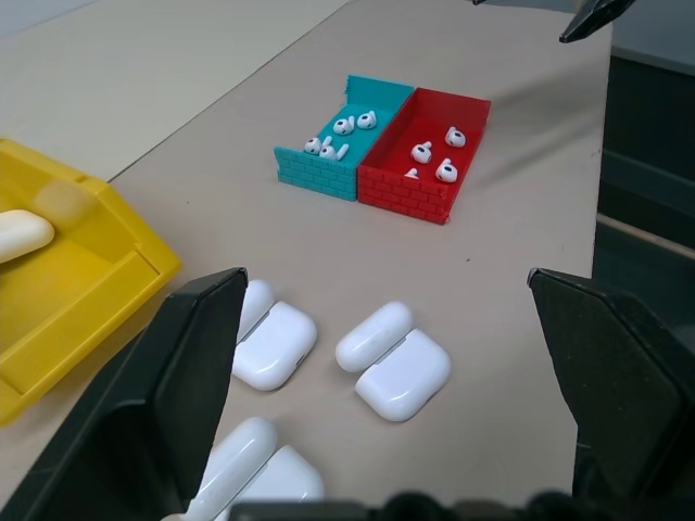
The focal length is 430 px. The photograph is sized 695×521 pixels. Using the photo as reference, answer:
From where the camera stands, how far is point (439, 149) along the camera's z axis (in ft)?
1.222

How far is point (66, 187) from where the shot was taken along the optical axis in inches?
9.27

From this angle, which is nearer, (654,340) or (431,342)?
(654,340)

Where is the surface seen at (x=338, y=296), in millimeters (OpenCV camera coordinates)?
(-6, 20, 267)

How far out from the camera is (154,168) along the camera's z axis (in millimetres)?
361

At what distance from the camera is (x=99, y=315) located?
0.720 feet

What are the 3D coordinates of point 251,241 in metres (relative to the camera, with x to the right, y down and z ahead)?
(-0.067, -0.016, 0.300)

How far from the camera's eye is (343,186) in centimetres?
32.2

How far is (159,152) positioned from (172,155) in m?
0.014

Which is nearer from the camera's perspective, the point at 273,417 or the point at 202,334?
the point at 202,334

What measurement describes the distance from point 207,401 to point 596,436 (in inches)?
2.77

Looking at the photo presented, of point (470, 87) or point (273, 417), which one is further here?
point (470, 87)

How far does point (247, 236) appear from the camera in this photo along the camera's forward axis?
30.3 centimetres

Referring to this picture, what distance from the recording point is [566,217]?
31.6 cm

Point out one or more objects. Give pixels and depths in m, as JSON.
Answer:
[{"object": "white cases", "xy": [395, 364], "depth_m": 0.215}]

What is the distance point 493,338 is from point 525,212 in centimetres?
12.2

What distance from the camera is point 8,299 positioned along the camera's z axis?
261 millimetres
